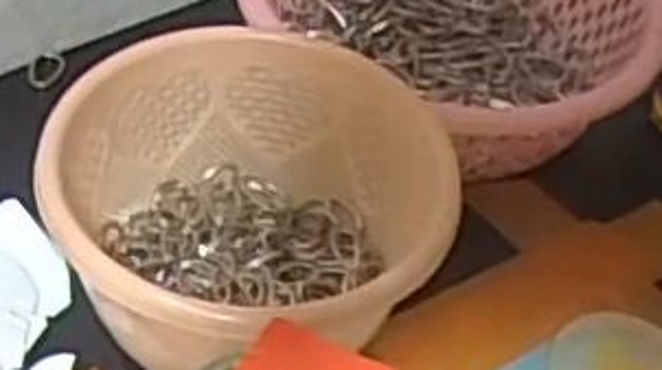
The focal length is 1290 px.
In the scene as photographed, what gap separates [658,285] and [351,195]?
0.544 feet

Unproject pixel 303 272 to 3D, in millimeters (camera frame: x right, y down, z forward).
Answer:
(-13, 41, 610)

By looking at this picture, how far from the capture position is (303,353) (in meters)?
0.45

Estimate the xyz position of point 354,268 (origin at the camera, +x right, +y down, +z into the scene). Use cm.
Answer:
(1.1, 3.9, 60.6)

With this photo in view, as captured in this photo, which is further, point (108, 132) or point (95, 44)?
point (95, 44)

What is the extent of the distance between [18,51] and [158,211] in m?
0.15

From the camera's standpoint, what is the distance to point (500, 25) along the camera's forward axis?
766 mm

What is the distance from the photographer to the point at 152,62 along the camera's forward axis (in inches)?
23.06

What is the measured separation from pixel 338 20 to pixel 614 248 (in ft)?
0.65

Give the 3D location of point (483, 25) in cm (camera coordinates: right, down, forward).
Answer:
(8.8, -9.3, 76.4)

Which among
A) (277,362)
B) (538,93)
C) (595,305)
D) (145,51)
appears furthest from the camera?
(538,93)

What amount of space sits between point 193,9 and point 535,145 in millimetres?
231

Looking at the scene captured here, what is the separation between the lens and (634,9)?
711mm

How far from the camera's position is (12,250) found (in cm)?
61.6

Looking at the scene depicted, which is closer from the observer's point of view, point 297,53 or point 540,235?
point 297,53

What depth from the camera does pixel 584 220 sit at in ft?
2.25

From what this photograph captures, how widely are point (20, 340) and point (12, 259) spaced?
0.05m

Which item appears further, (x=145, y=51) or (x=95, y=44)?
(x=95, y=44)

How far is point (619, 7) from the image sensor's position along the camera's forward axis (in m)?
0.72

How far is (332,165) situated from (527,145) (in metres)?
0.10

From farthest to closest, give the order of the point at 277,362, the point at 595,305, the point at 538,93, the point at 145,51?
the point at 538,93 → the point at 595,305 → the point at 145,51 → the point at 277,362

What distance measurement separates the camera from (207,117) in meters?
0.63

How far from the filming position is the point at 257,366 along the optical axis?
0.45 metres
